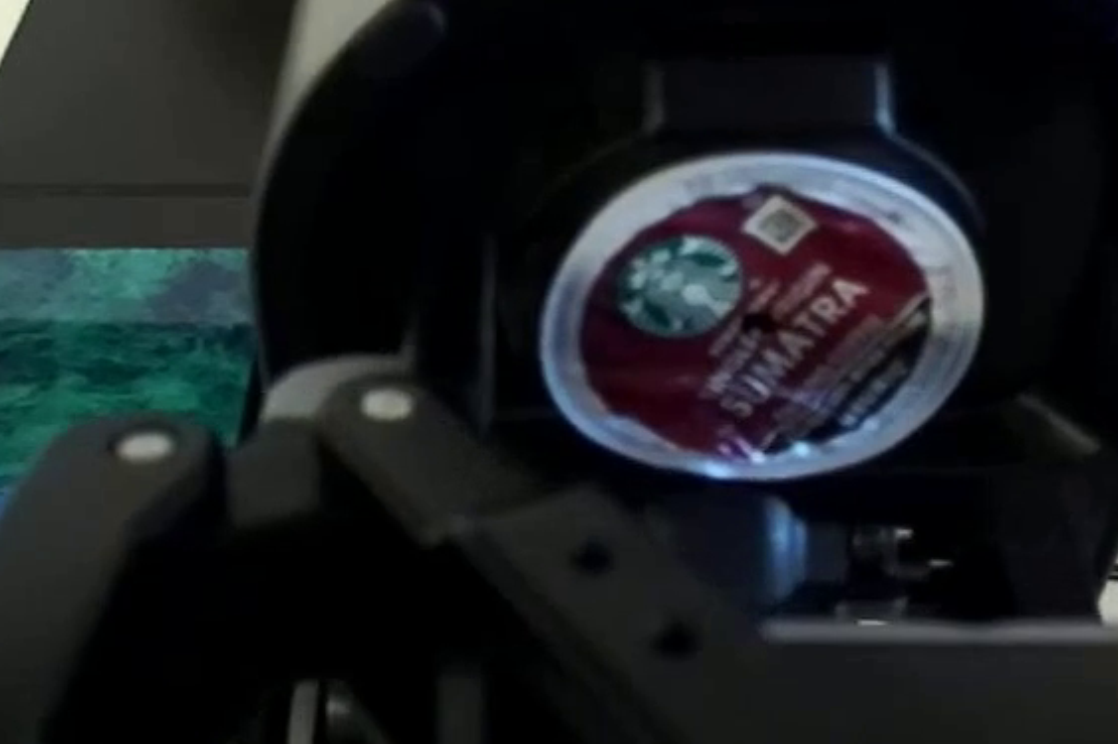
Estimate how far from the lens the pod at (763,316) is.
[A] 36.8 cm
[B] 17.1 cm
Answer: [B] 17.1 cm
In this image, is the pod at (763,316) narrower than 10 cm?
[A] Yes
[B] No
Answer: [A] Yes
